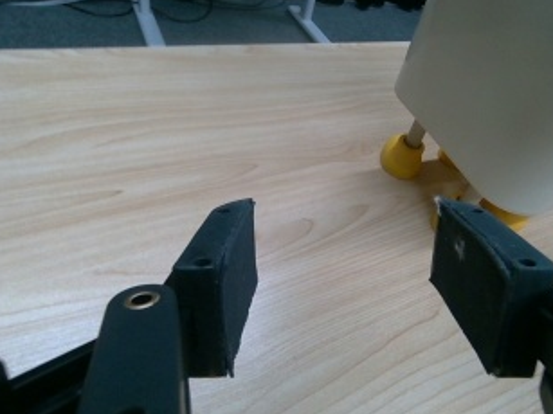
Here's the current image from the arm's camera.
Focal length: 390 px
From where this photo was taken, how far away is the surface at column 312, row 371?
0.211 m

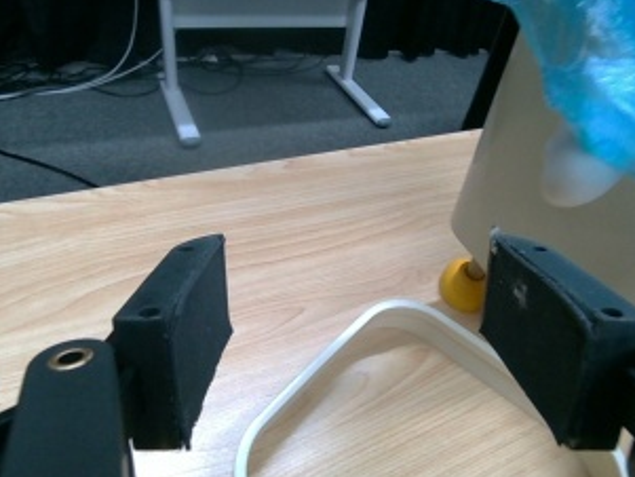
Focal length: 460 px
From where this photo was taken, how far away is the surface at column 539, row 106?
0.219 m

